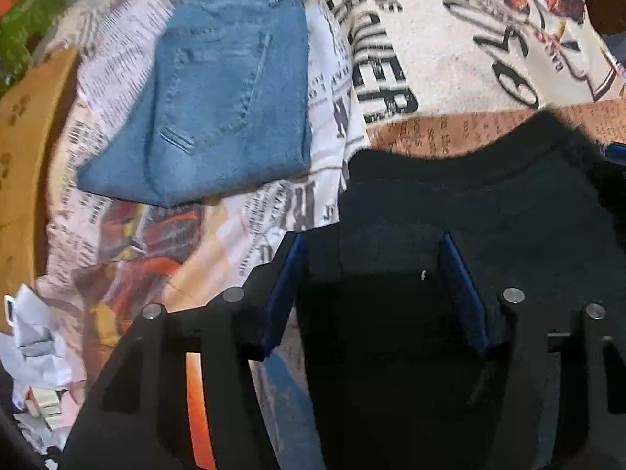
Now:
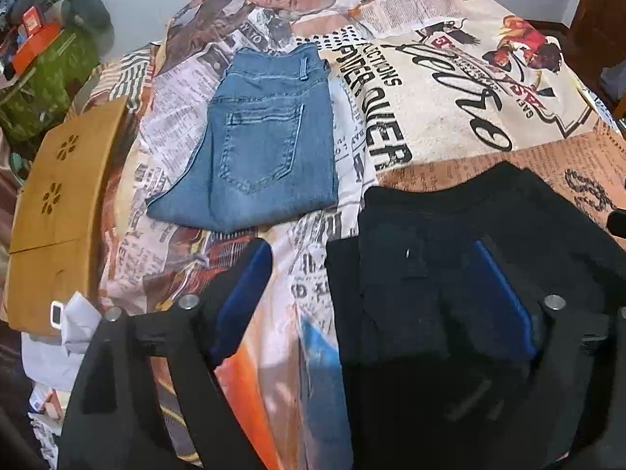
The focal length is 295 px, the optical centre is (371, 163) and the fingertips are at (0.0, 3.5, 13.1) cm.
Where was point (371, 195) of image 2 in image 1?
[360, 164]
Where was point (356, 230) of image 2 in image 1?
[336, 210]
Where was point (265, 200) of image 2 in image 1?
[212, 162]
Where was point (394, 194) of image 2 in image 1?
[392, 163]
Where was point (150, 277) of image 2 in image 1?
[80, 271]
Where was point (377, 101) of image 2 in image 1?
[369, 28]
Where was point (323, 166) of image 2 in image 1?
[290, 114]
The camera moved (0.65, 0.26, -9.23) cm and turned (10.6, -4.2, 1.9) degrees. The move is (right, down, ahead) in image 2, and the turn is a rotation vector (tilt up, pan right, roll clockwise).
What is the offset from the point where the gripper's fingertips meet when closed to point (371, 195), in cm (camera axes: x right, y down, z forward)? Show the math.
In image 1: (360, 164)
Lens distortion: small
Corrected for the turn = (360, 164) rotated by (-10.6, 4.2, -1.9) degrees = (383, 219)
Shift in y = 219 - 195 = 24 px
Pixels from centre = 219 - 163 = 56 px
Depth = (focal length * move down - pixels from centre * move ahead) / shift = (295 * 0.26 - 56 * (-9.23)) / 24 = (76.7 - (-516.88)) / 24 = 593.58 / 24 = 24.7 cm
Right of the camera = (x - centre x) * depth / focal length = (371 - 371) * 24.7 / 295 = 0.0 cm
Down from the camera = (y - centre y) * depth / focal length = (195 - 163) * 24.7 / 295 = 2.7 cm
From the fingertips = (right, down, depth) - fingertips = (0.0, 2.7, 24.7) - (0.0, 3.5, 13.1) = (0.0, -0.8, 11.6) cm
Between the fingers? no
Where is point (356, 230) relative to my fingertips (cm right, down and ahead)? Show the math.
In image 1: (336, 210)
Lens distortion: small
Corrected for the turn = (336, 210) rotated by (-10.6, 4.2, -1.9) degrees = (359, 269)
Shift in y = 269 - 230 = 39 px
Pixels from centre = 269 - 163 = 106 px
Depth = (focal length * move down - pixels from centre * move ahead) / shift = (295 * 0.26 - 106 * (-9.23)) / 39 = (76.7 - (-978.38)) / 39 = 1055.08 / 39 = 27.1 cm
Right of the camera = (x - centre x) * depth / focal length = (356 - 371) * 27.1 / 295 = -1.4 cm
Down from the camera = (y - centre y) * depth / focal length = (230 - 163) * 27.1 / 295 = 6.2 cm
From the fingertips = (right, down, depth) - fingertips = (-1.4, 6.2, 27.1) - (0.0, 3.5, 13.1) = (-1.4, 2.7, 14.0) cm
Between the fingers? no
